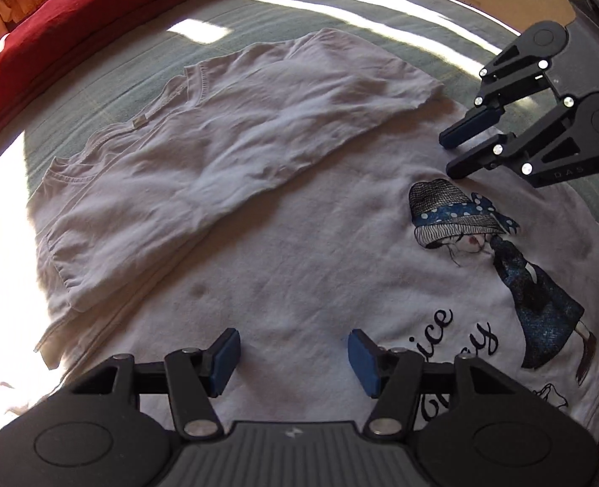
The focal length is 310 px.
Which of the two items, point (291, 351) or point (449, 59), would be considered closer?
point (291, 351)

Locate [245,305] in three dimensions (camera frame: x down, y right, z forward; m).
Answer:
(0.034, -0.029, 0.167)

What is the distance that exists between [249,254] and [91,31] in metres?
0.574

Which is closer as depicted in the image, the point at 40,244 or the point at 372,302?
the point at 372,302

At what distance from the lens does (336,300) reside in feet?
0.549

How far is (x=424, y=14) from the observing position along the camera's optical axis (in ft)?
1.305

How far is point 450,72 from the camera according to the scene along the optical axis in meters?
0.277

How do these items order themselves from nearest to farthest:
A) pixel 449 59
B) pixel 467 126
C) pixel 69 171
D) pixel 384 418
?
1. pixel 384 418
2. pixel 467 126
3. pixel 69 171
4. pixel 449 59

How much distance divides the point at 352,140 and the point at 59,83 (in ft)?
1.692

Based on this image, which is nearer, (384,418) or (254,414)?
(384,418)

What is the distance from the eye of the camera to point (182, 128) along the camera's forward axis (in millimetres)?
238

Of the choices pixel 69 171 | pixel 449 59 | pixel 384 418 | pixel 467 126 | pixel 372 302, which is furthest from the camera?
pixel 449 59

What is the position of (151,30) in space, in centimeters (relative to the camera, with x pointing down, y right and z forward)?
(-37.5, -25.3, 40.8)

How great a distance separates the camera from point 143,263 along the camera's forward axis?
0.563 feet

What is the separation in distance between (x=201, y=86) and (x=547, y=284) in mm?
343

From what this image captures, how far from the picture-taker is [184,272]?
0.582 feet

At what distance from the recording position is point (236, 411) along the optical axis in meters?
0.140

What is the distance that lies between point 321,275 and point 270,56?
0.848 feet

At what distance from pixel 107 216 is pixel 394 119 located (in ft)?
0.756

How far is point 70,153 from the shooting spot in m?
0.261

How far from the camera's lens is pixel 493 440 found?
45 millimetres

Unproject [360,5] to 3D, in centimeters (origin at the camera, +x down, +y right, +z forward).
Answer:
(-39.8, 10.2, 40.4)

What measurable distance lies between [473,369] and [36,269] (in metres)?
0.290
